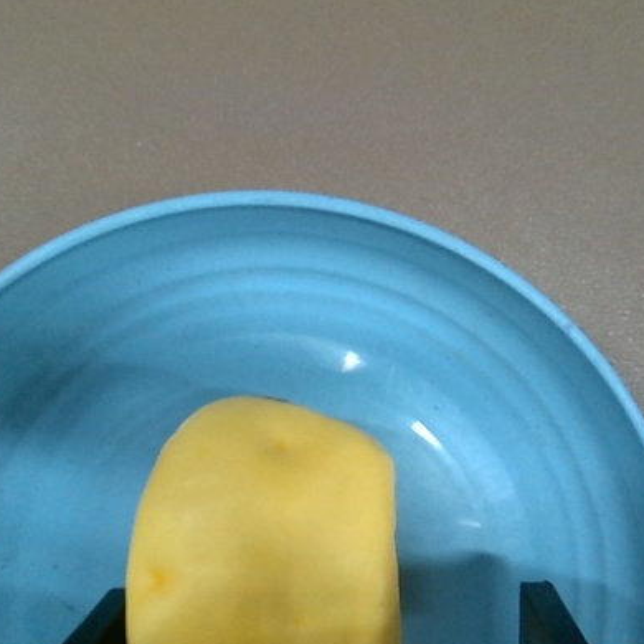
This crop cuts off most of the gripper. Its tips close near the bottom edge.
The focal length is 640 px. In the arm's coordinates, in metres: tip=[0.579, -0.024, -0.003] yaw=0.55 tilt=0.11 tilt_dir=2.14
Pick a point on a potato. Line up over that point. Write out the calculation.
Potato: at (266, 575)
Spot straight below the gripper: (335, 626)
Gap right in the picture ≈ -0.009 m
Gap up in the picture ≈ 0.028 m
Picture right, in the arm's axes = (cos(yaw), sin(yaw)) = (cos(0.55), sin(0.55)) = (0.853, 0.523)
Picture up, in the arm's axes = (-sin(yaw), cos(yaw)) = (-0.523, 0.853)
Move = gap right × picture right + gap up × picture up = -0.009 × (0.853, 0.523) + 0.028 × (-0.523, 0.853) = (-0.022, 0.019) m
New position = tip + move = (0.579, -0.024) + (-0.022, 0.019) = (0.557, -0.005) m
Distance to move = √((-0.022)² + 0.019²) = 0.029 m
Lined up before moving (within 0.02 m)? 0.029 ≥ 0.02, so no
